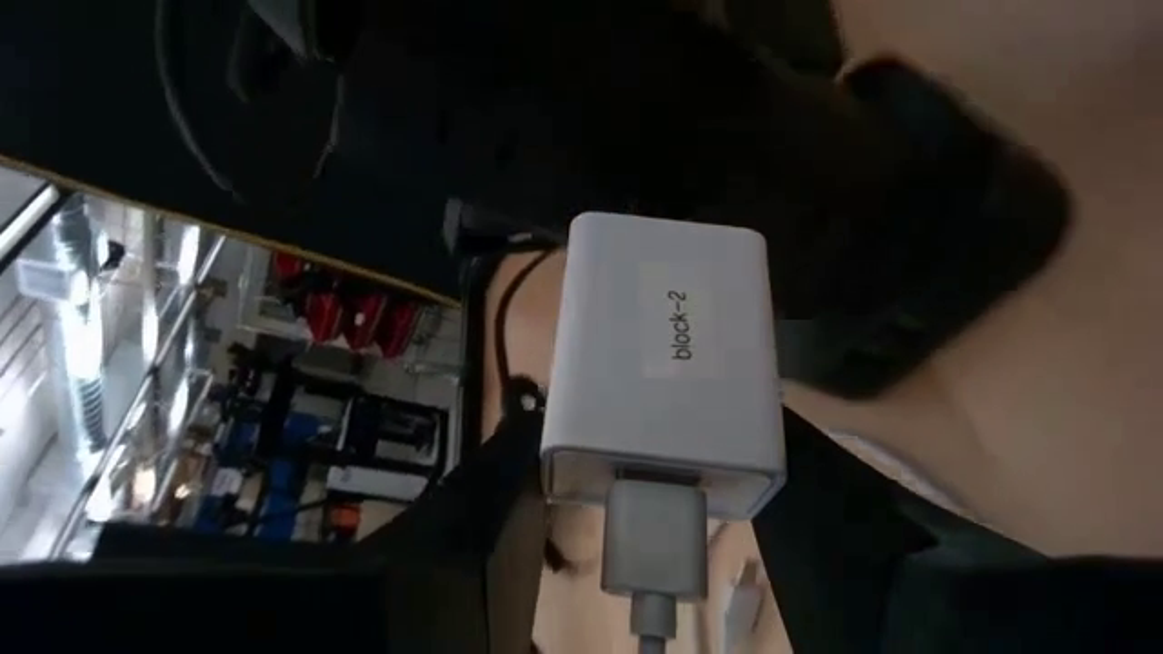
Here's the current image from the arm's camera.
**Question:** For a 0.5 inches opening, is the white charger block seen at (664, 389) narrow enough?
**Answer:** No.

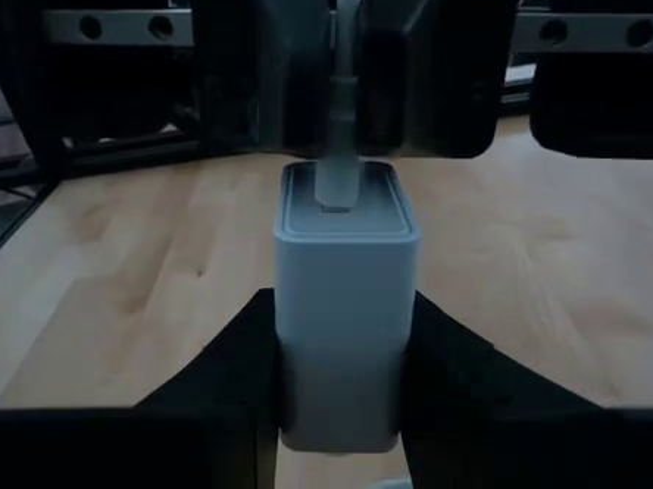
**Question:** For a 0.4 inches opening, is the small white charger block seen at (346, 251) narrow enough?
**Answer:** No.

